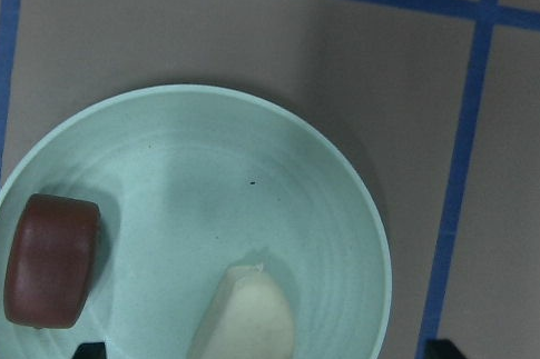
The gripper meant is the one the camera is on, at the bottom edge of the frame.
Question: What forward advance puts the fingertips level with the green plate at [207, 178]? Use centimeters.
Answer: 11.0

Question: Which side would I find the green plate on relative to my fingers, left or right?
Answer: left

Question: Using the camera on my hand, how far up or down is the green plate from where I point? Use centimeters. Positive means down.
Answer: -4.1

